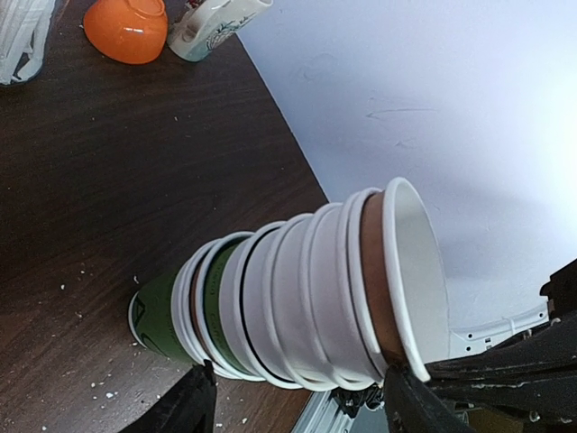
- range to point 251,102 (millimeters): 466
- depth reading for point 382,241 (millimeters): 91
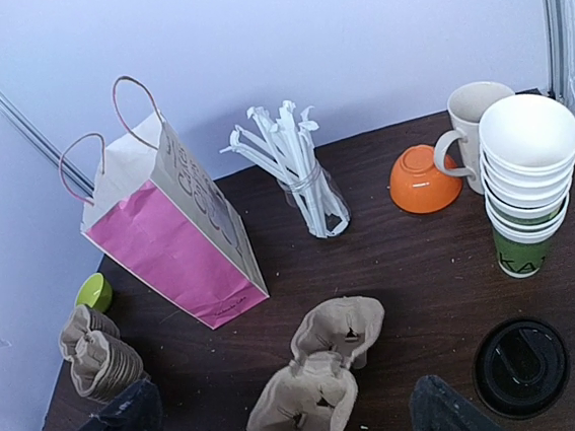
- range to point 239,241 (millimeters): 556
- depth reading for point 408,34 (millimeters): 501
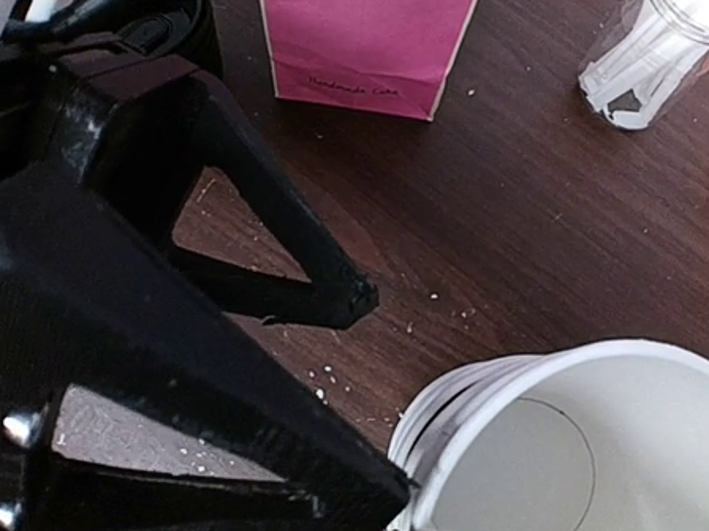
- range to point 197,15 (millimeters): 284
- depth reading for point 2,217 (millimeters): 45
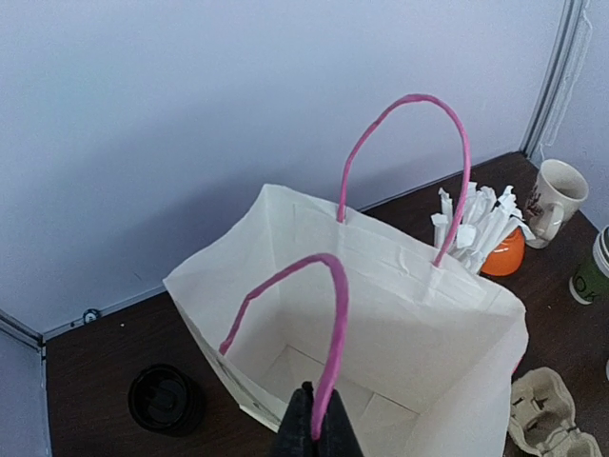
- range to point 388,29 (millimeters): 343
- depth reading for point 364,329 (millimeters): 279
